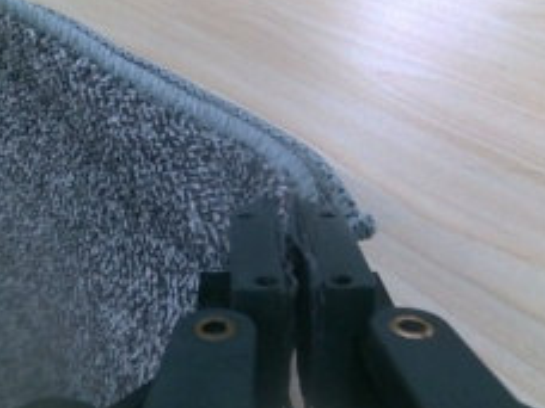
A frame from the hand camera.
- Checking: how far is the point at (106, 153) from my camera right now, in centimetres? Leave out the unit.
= 12.0
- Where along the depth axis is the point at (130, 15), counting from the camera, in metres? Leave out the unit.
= 0.280
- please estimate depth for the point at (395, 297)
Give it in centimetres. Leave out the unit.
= 16.4
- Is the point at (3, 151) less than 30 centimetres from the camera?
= Yes
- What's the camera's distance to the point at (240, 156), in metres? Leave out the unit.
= 0.104
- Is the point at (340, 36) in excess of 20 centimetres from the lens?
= Yes
